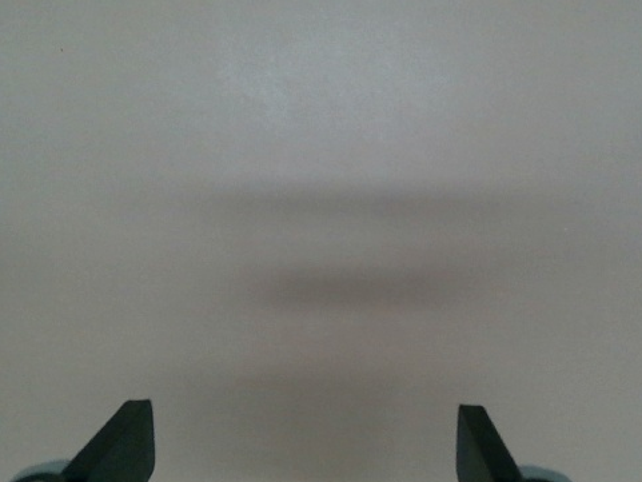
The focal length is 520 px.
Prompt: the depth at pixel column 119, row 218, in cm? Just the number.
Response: 55.0

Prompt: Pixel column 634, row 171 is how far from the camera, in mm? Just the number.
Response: 526

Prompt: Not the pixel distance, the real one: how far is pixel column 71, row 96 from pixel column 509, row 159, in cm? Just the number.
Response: 45.3

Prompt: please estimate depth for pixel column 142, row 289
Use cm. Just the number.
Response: 56.4

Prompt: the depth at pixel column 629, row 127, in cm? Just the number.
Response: 51.7

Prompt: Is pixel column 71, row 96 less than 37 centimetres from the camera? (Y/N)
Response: N.

